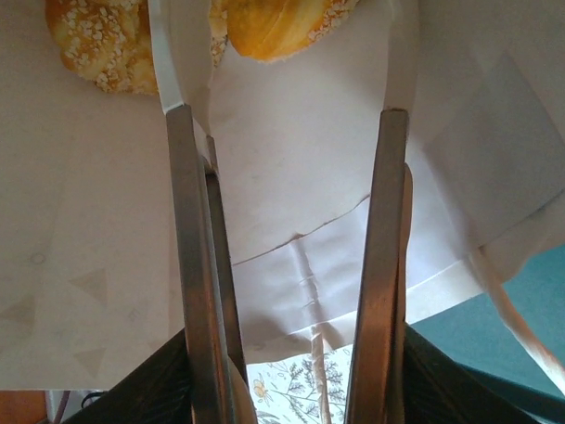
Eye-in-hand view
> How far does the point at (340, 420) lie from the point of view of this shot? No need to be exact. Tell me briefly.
0.27 meters from the camera.
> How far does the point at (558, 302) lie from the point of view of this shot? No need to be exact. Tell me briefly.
0.17 meters from the camera.
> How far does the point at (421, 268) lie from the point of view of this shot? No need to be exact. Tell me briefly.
0.21 meters from the camera.
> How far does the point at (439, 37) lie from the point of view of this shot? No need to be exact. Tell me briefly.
0.18 meters from the camera.
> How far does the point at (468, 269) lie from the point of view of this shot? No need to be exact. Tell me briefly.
0.19 meters from the camera.
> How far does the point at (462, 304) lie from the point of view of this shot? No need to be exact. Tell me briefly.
0.20 meters from the camera.
